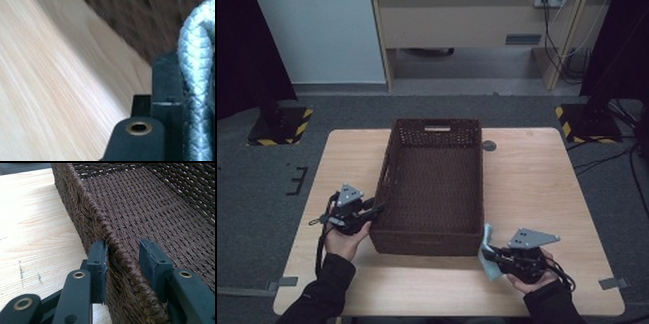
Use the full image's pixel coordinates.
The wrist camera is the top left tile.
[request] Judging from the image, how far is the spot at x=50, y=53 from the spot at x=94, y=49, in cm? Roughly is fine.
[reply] 3 cm
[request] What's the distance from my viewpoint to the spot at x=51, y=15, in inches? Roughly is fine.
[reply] 10 in
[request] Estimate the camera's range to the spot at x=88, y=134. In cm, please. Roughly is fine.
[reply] 19 cm
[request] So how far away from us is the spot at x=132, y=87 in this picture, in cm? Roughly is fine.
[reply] 20 cm
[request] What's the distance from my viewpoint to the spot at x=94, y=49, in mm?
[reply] 229 mm
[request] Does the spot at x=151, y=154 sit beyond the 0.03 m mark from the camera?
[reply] Yes
